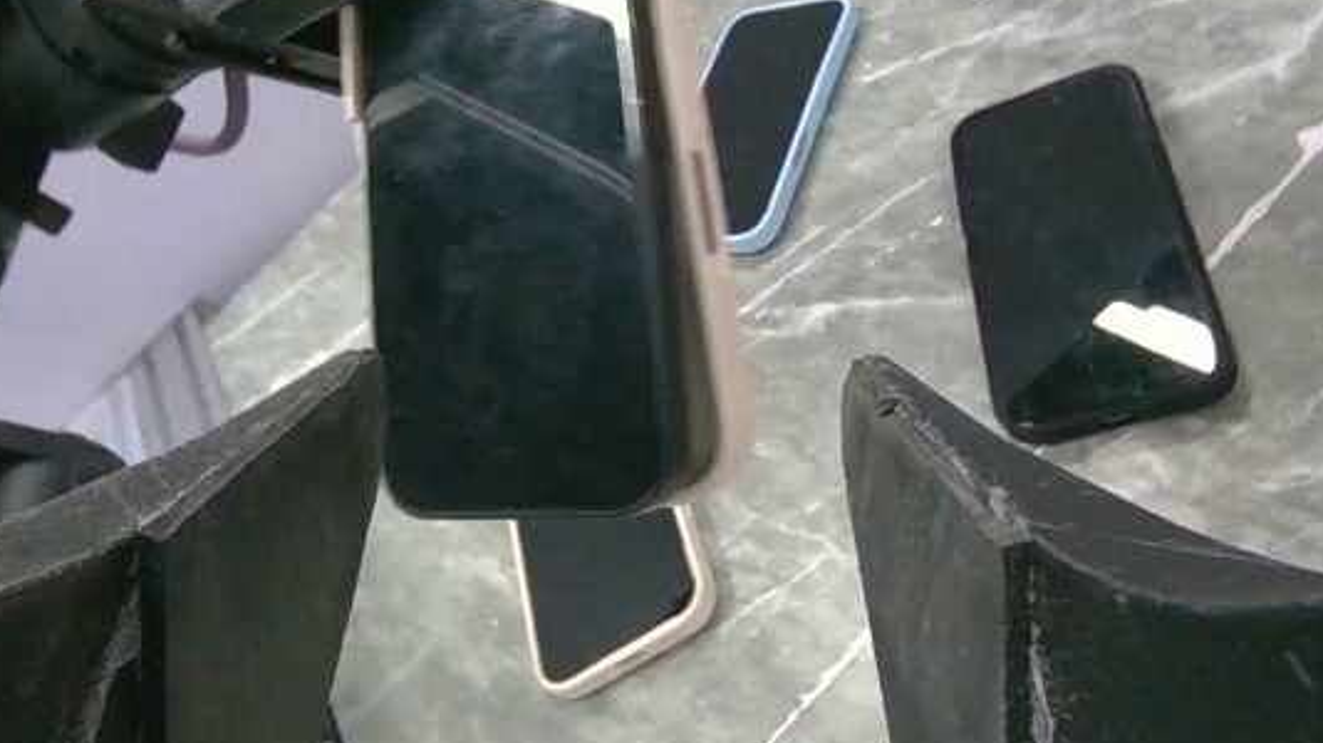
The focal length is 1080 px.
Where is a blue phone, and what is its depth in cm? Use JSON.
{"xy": [779, 58], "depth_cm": 53.5}
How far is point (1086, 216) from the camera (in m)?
0.385
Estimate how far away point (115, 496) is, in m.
0.093
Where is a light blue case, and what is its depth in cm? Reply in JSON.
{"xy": [756, 238], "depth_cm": 47.3}
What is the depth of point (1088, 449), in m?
0.344
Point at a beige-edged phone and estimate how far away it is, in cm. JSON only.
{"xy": [618, 590], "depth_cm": 39.8}
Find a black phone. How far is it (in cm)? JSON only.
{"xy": [1106, 345], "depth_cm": 35.1}
